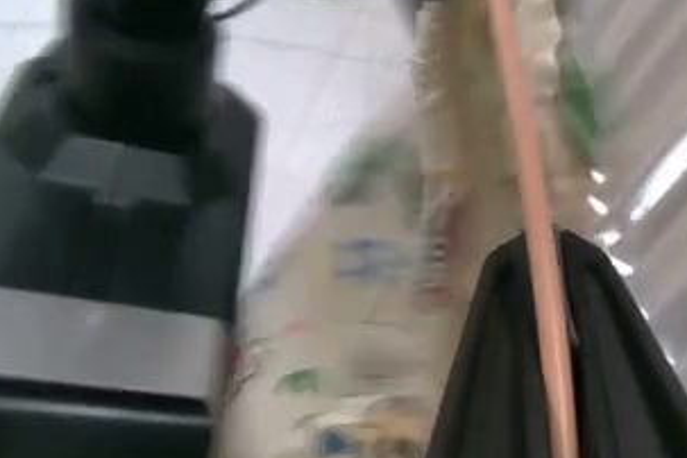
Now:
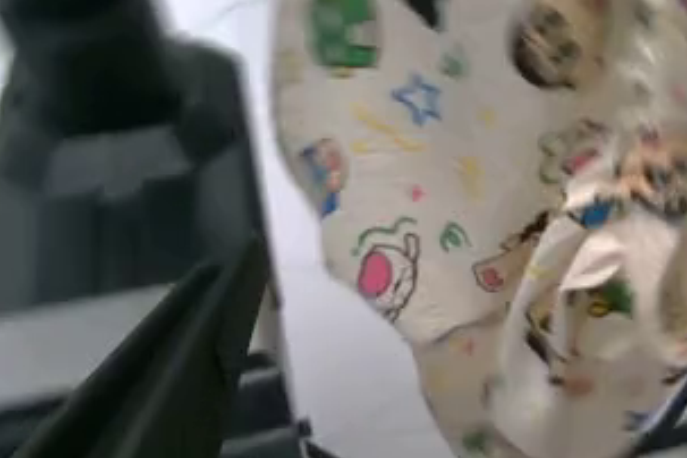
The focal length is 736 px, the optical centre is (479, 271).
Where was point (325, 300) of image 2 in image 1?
hidden
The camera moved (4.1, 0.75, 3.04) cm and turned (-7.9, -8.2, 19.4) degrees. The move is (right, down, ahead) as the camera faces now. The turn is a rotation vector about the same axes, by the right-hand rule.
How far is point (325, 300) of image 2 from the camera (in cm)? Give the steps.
Same point in image 1: hidden, so can't triangulate
Estimated depth ≈ 130.8 cm
